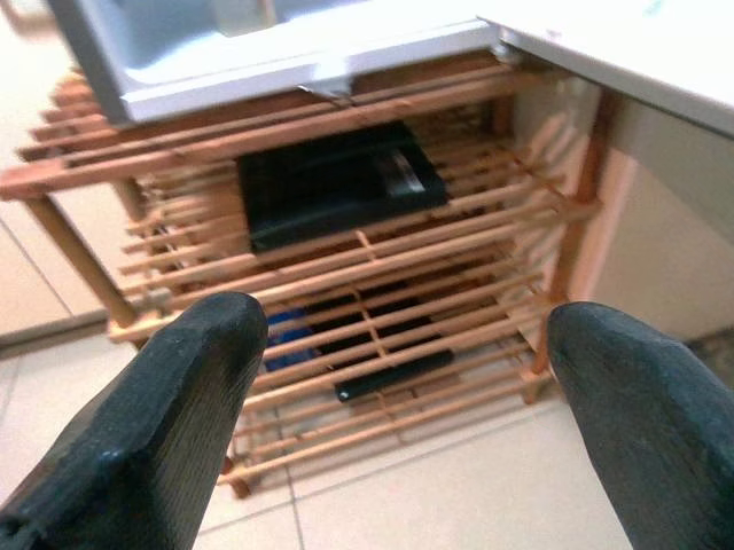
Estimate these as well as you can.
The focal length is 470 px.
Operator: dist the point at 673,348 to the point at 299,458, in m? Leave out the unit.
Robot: 0.783
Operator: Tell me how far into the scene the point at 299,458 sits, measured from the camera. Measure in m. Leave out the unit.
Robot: 0.778
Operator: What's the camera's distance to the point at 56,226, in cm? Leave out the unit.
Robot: 38.7
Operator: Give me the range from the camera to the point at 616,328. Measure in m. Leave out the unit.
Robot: 0.082
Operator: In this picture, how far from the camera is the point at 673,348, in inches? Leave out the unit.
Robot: 2.9
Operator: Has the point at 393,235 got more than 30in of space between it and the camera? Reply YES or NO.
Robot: NO
